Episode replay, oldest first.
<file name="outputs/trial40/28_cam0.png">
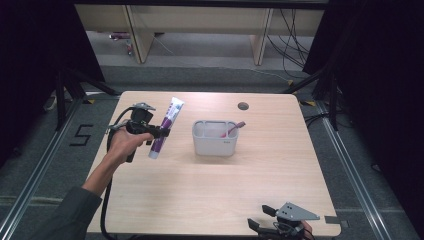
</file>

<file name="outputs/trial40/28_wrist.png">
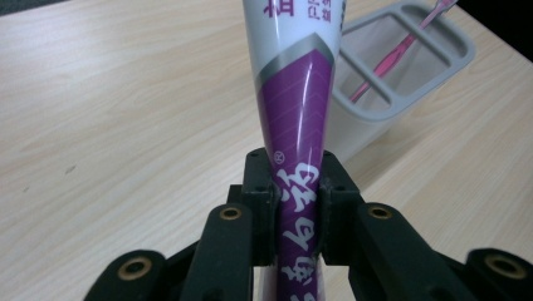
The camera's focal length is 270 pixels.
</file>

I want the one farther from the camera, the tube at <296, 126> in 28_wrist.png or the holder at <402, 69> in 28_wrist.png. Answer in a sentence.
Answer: That's the holder.
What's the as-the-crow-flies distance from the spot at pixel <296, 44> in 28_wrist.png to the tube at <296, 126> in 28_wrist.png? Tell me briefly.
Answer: Roughly 24 millimeters in a straight line.
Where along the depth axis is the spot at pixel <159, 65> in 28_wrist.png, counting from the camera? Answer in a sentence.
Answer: I'd estimate 296 millimeters.
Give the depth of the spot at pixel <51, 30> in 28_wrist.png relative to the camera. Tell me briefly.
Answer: About 290 millimeters.
